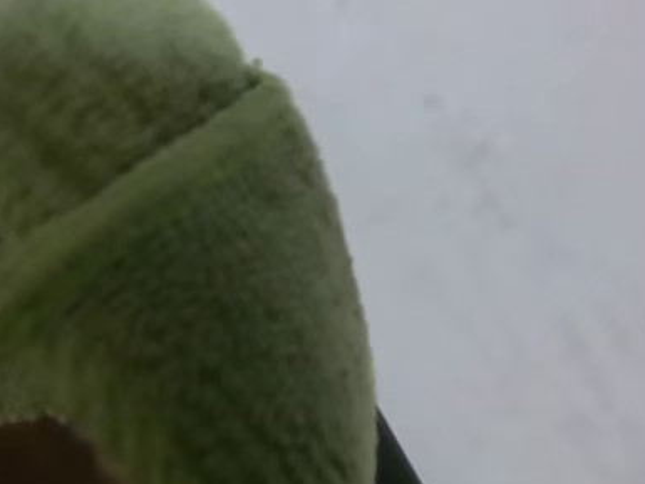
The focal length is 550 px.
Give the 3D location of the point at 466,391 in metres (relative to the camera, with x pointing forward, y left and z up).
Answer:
(0.346, -0.090, -0.094)

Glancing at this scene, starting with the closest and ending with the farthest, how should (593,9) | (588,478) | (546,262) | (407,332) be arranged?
1. (593,9)
2. (546,262)
3. (407,332)
4. (588,478)

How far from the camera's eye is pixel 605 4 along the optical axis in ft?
0.846

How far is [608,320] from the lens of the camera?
317 millimetres

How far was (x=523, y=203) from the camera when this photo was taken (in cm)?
29.8

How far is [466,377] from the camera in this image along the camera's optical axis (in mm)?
342

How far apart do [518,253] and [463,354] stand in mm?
72

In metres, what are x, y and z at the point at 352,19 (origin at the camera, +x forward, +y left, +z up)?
(0.275, -0.015, 0.115)

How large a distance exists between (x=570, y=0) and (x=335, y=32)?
0.116 meters

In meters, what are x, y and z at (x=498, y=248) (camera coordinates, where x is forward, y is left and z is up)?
(0.308, -0.099, -0.004)

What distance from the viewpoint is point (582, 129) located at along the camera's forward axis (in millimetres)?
280

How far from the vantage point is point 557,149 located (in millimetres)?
285

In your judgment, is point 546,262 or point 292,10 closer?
point 292,10

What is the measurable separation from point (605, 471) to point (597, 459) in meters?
0.011

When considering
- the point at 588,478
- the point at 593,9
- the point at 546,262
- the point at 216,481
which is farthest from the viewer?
the point at 588,478

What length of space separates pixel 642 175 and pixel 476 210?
0.286ft

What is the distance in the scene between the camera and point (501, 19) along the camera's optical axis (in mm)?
266

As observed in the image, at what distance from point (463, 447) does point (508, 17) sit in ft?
0.875

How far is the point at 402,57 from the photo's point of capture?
279 mm

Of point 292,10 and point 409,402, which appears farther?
point 409,402

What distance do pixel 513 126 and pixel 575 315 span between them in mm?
118

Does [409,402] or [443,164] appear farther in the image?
[409,402]

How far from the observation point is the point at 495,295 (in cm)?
31.9
